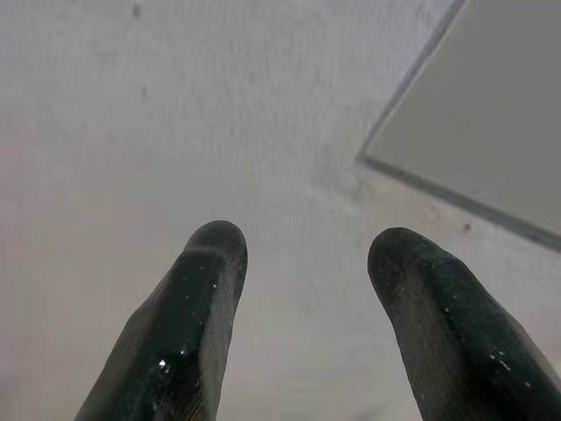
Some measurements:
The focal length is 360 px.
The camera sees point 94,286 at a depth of 229 millimetres.
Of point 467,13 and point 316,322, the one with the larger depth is point 316,322.
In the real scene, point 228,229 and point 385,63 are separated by 113 millimetres, point to point.
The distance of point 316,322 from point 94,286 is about 154 millimetres.
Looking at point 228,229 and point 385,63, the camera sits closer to point 228,229.
